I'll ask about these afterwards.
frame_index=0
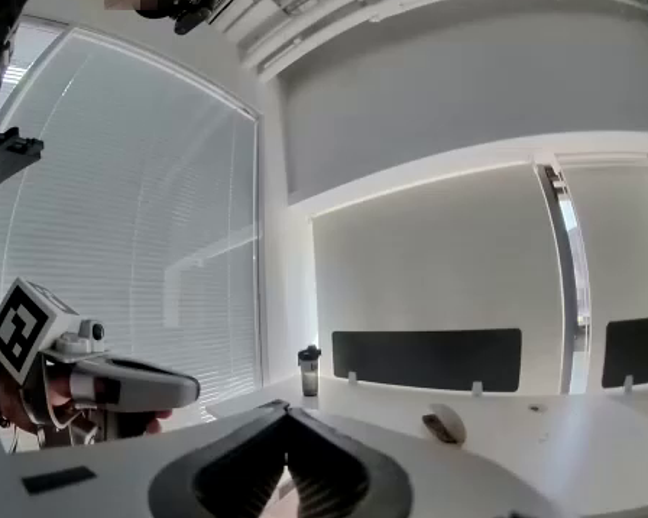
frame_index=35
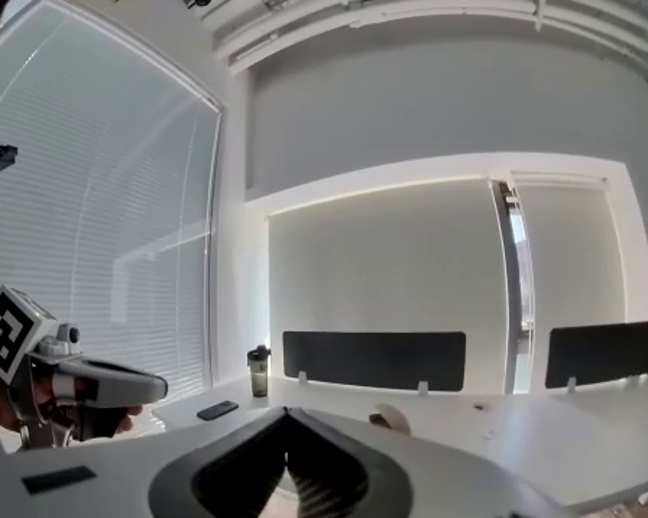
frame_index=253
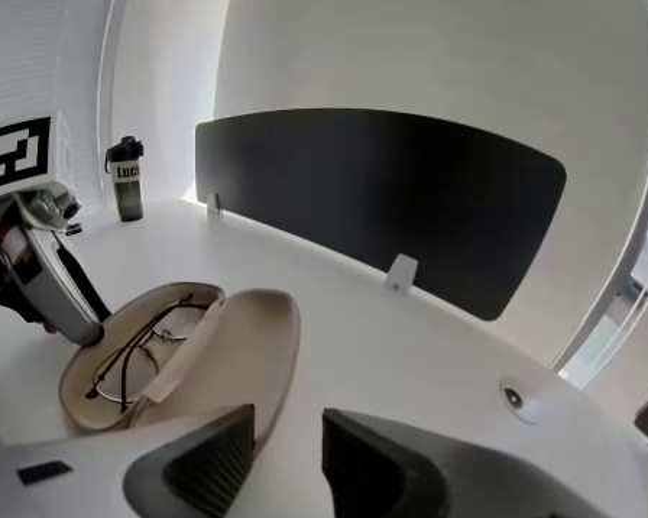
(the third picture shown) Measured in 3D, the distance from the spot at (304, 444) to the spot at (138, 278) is 292 millimetres.
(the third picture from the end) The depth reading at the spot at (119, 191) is 588 millimetres.
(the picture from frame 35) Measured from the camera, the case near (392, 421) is 466 millimetres away.
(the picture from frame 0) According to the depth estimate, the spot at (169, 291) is 681 millimetres from the camera.
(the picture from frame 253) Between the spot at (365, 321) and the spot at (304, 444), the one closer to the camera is the spot at (304, 444).
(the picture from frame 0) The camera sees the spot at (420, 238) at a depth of 1096 millimetres.
